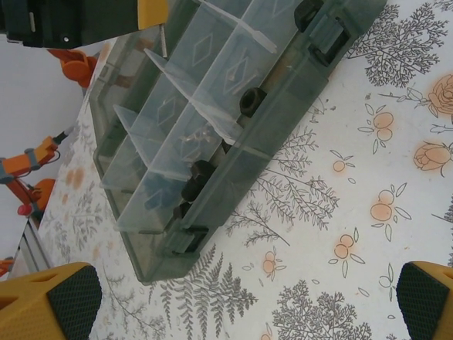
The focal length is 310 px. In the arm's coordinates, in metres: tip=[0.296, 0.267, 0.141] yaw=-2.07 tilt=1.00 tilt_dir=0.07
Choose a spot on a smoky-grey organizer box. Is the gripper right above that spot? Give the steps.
Smoky-grey organizer box: pixel (186, 141)
Spot straight below the gripper: (382, 271)
Gap right in the image ≈ -0.140 m
Gap up in the image ≈ 0.111 m
Image right, in the arm's axes = (cos(yaw), sin(yaw)) = (cos(-2.07), sin(-2.07)) = (-0.479, -0.878)
Image up, in the arm's axes = (-sin(yaw), cos(yaw)) = (0.878, -0.479)
Move = gap right · image right + gap up · image up = -0.140 · (-0.479, -0.878) + 0.111 · (0.878, -0.479) = (0.165, 0.070) m
Goal = tip + move = (0.296, 0.267) + (0.165, 0.070) = (0.461, 0.337) m
Distance to move = √(0.165² + 0.070²) = 0.179 m
Lined up (within 0.02 m)? 0.179 ≥ 0.02, so no
